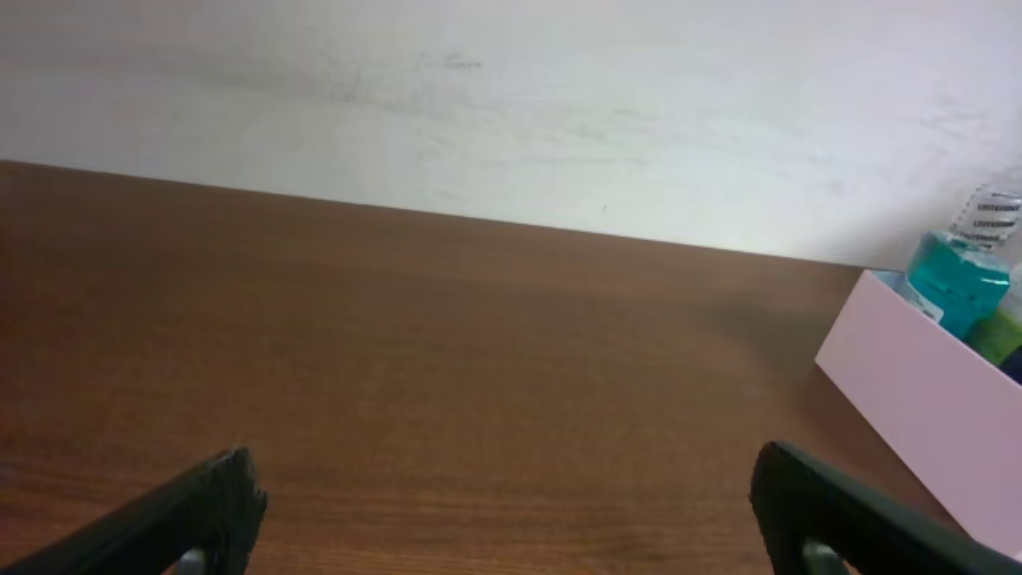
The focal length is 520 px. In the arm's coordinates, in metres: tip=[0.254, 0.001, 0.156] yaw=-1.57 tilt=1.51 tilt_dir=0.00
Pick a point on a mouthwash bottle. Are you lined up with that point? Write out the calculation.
Mouthwash bottle: at (955, 281)
Where the gripper would land, going straight down: below the picture
Gap right in the picture ≈ 0.309 m
Gap up in the picture ≈ 0.239 m
Picture right, in the arm's axes = (cos(yaw), sin(yaw)) = (cos(-1.57), sin(-1.57)) = (0.001, -1.000)
Picture up, in the arm's axes = (-sin(yaw), cos(yaw)) = (1.000, 0.001)
Move = gap right · picture right + gap up · picture up = 0.309 · (0.001, -1.000) + 0.239 · (1.000, 0.001) = (0.239, -0.309) m
New position = tip + move = (0.254, 0.001) + (0.239, -0.309) = (0.493, -0.308) m
Length of the move = √(0.239² + (-0.309)²) = 0.391 m
Lined up (within 0.02 m)? 0.391 ≥ 0.02, so no
